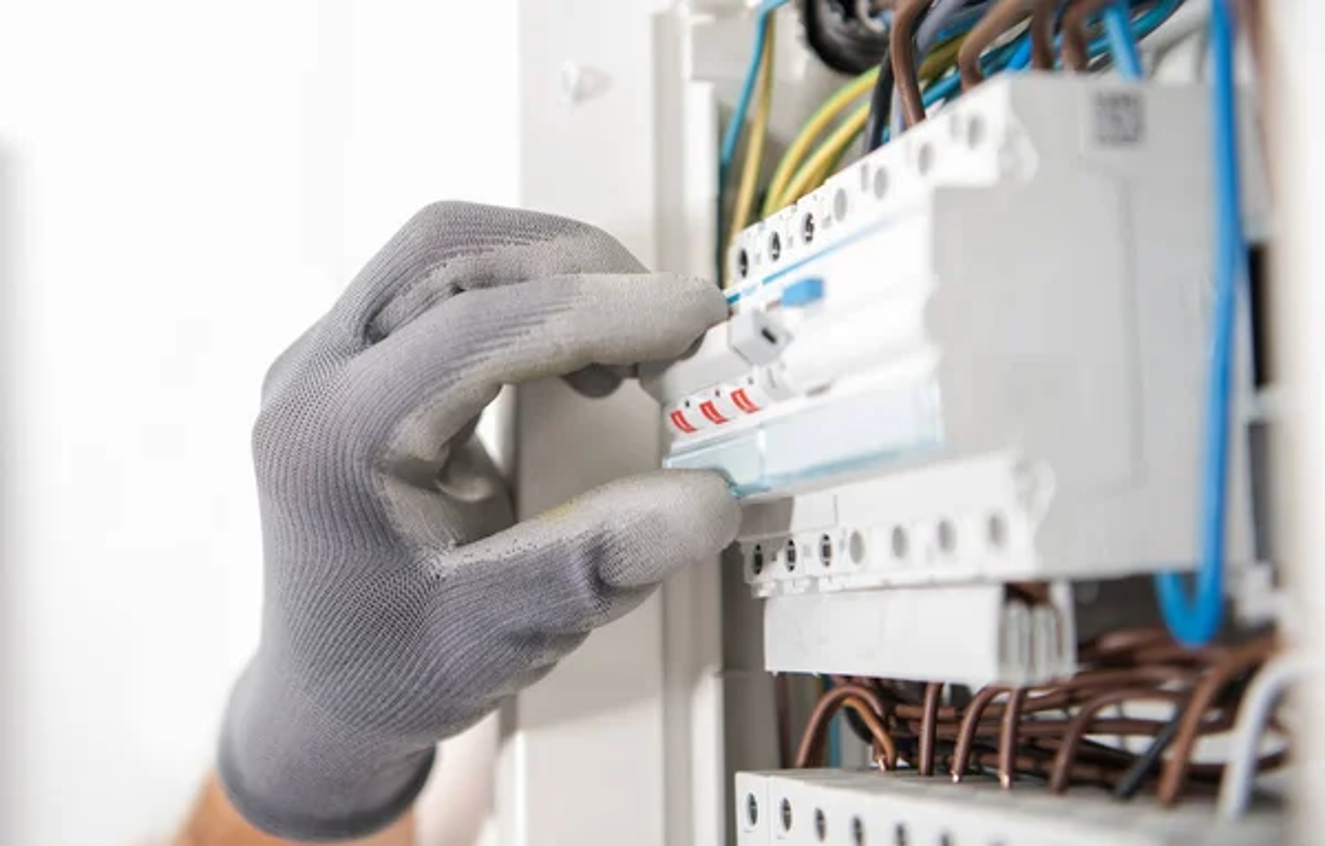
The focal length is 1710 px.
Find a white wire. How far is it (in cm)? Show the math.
Pixel: (1253, 732)
Opposite edges: (1222, 816), (1286, 654)
Size in the image = sqrt((1286 - 1222)^2 + (816 - 654)^2) = 174 px
True size: about 4.5 cm
Depth = focal length * true size / size in the image = 1710 * 4.5 / 174 = 44.2 cm
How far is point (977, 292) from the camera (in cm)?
46.6
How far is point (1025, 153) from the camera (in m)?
0.468
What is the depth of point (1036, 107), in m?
0.467
